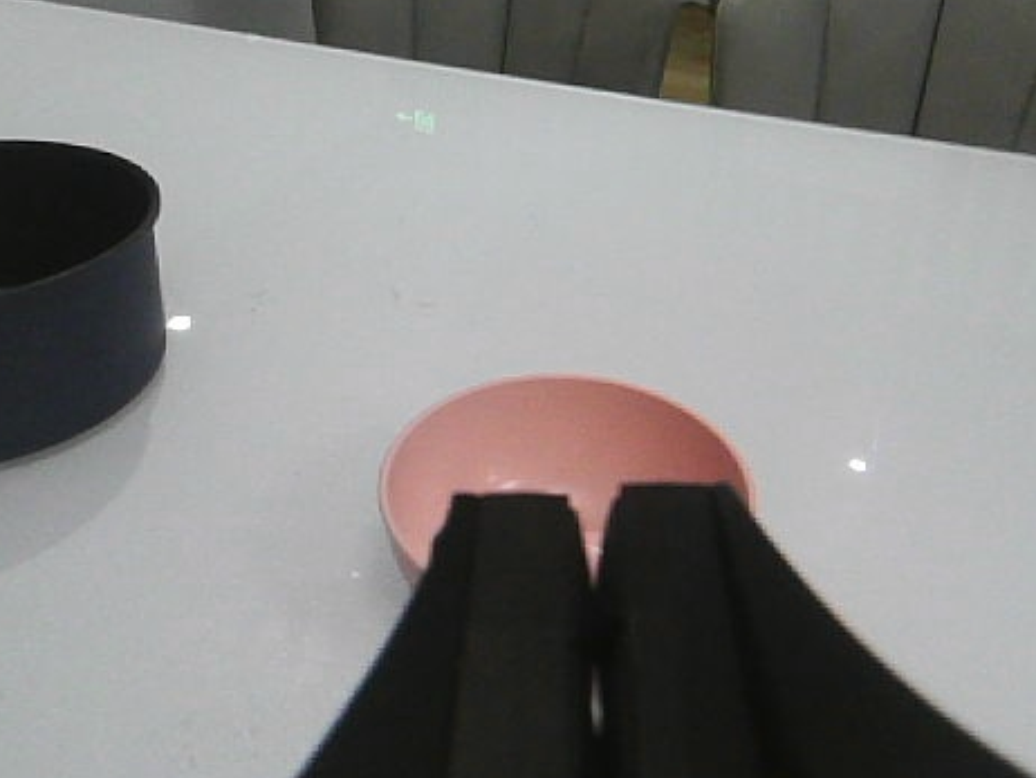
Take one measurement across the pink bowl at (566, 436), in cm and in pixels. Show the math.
Real size ≈ 13.4 cm
Opposite edges: (382, 484), (738, 458)
Size in pixels = sqrt((738 - 382)^2 + (484 - 458)^2) = 357 px
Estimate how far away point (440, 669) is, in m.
0.08
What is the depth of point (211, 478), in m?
0.48
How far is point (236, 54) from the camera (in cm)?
98.3
